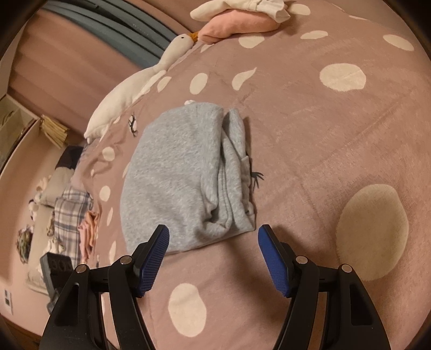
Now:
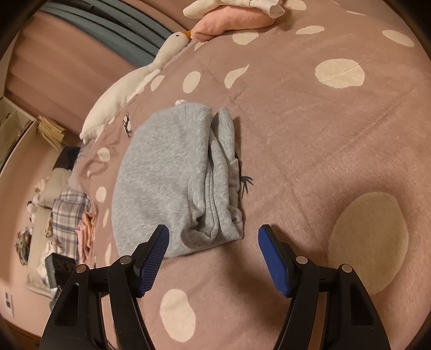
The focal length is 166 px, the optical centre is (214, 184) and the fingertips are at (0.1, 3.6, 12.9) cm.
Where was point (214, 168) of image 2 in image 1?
[226, 164]
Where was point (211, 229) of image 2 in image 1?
[225, 221]
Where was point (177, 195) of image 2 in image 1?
[190, 190]
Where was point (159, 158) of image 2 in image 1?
[170, 155]
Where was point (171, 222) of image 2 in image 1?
[184, 216]
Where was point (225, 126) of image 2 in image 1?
[236, 125]
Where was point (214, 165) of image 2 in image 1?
[226, 162]
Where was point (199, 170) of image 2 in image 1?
[212, 165]
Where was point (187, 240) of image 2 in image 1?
[201, 232]
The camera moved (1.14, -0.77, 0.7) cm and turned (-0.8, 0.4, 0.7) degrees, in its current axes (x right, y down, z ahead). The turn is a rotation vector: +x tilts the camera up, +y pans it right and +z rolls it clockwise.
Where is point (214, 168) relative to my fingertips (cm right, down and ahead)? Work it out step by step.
Same point in image 1: (226, 164)
Lens distortion: small
Corrected for the turn = (226, 164) rotated by (0.8, -0.4, -0.7) degrees = (225, 162)
Shift in x = 225 - 214 = 11 px
Pixels from centre = 225 - 214 = 11 px
Depth = (focal length · move right - pixels from centre · move ahead) / shift = (166 · 1.14 - 11 · 0.7) / 11 = (189.24 - 7.7) / 11 = 181.54 / 11 = 16.5 cm
Right of the camera = (x - centre x) · depth / focal length = (214 - 214) · 16.5 / 166 = 0.0 cm
Down from the camera = (y - centre y) · depth / focal length = (168 - 184) · 16.5 / 166 = -1.6 cm
From the fingertips = (right, down, depth) - fingertips = (0.0, -1.6, 16.5) - (0.1, 3.6, 12.9) = (-0.1, -5.2, 3.6) cm
Between the fingers? no
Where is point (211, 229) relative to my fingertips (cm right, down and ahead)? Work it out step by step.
Same point in image 1: (225, 221)
Lens distortion: small
Corrected for the turn = (225, 221) rotated by (0.8, -0.4, -0.7) degrees = (224, 218)
Shift in x = 224 - 211 = 13 px
Pixels from centre = 224 - 214 = 10 px
Depth = (focal length · move right - pixels from centre · move ahead) / shift = (166 · 1.14 - 10 · 0.7) / 13 = (189.24 - 7) / 13 = 182.24 / 13 = 14.0 cm
Right of the camera = (x - centre x) · depth / focal length = (211 - 214) · 14.0 / 166 = -0.3 cm
Down from the camera = (y - centre y) · depth / focal length = (229 - 184) · 14.0 / 166 = 3.8 cm
From the fingertips = (right, down, depth) - fingertips = (-0.3, 3.8, 14.0) - (0.1, 3.6, 12.9) = (-0.4, 0.2, 1.1) cm
Between the fingers? maybe
